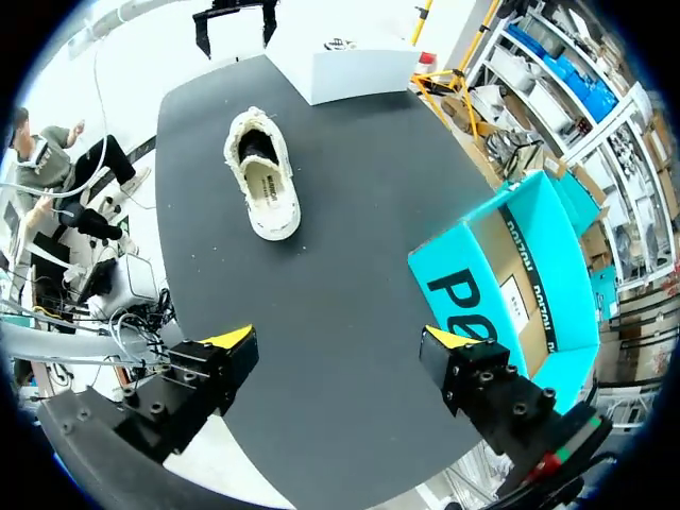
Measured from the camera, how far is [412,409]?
0.278m

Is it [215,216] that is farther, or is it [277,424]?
[215,216]

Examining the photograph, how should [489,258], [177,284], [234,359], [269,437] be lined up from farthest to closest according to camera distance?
[489,258]
[177,284]
[269,437]
[234,359]

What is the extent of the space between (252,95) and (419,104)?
43.0cm

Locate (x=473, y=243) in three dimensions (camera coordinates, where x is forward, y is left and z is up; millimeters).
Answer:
(195, -131, 9)

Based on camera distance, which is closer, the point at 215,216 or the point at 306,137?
the point at 215,216

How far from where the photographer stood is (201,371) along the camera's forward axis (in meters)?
0.065

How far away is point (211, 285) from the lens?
29.9 cm

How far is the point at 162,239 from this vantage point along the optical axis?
305 mm

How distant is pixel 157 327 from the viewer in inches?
30.32

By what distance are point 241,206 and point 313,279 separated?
171mm

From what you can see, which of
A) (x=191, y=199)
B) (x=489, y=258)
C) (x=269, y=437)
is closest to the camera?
(x=269, y=437)

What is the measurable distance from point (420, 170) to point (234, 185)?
351 mm

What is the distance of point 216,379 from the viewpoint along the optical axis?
0.070 metres

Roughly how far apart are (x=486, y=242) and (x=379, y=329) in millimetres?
270

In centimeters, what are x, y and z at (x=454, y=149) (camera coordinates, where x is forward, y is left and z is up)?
(44.1, -26.6, 24.6)

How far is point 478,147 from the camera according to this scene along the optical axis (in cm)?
147.7

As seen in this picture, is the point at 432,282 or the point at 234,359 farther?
the point at 432,282

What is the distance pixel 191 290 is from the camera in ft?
0.956

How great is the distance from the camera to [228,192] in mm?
343

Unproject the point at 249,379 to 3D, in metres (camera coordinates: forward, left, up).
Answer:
(0.268, 0.134, -0.183)

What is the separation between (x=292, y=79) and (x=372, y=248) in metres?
0.462

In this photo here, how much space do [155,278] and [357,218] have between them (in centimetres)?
113.1
